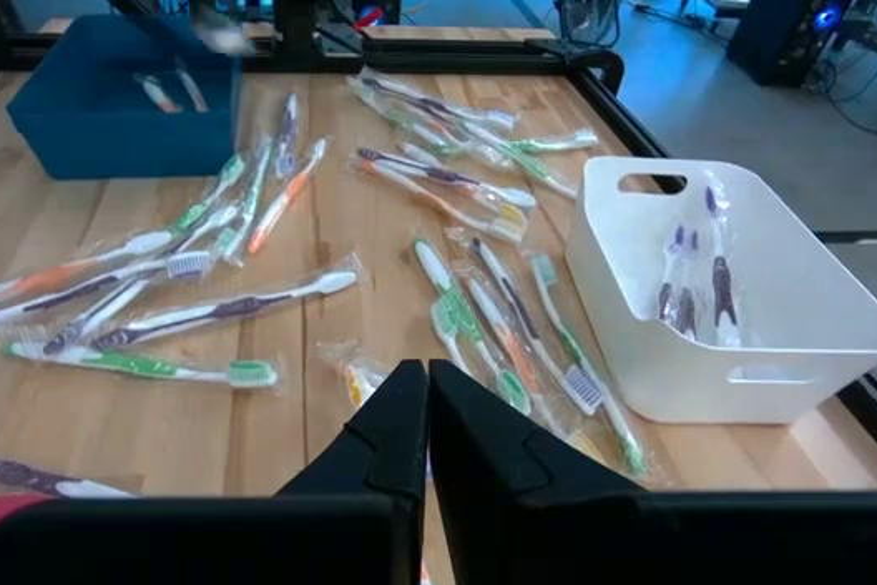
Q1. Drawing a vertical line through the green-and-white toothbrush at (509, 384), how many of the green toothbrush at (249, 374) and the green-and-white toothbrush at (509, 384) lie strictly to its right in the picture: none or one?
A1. none

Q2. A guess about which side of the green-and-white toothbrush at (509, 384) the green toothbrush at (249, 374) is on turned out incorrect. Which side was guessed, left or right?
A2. right

